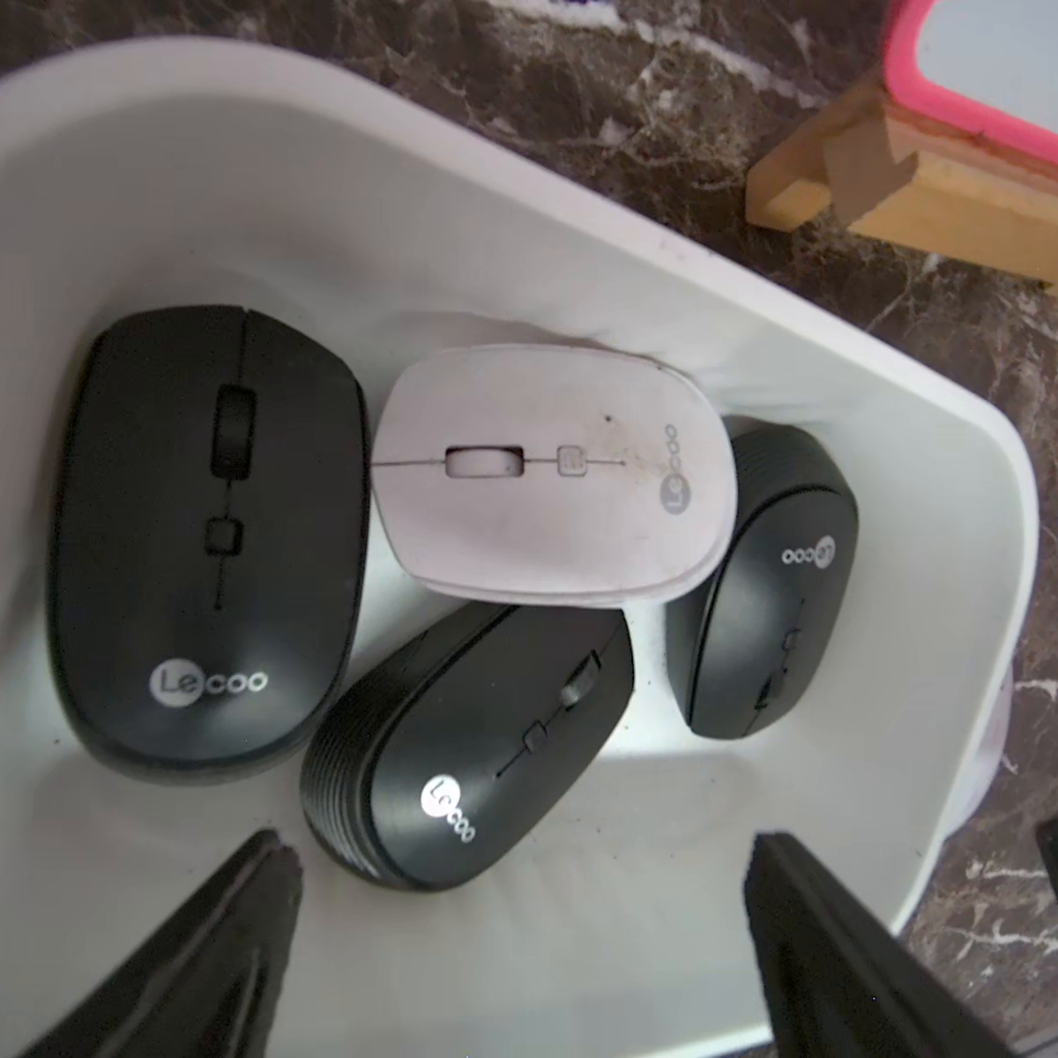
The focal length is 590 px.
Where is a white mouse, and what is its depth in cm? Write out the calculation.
Location: (556, 476)
Edge pixels: (373, 465), (736, 485)
Span in pixels = √((736 - 373)² + (485 - 465)²) = 364 px
Real span ≈ 8.8 cm
Distance from the camera = focal length · real span / span in pixels = 590 · 8.8 / 364 = 14.3 cm
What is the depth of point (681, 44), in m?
0.160
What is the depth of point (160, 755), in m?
0.114
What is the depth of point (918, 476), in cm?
16.2
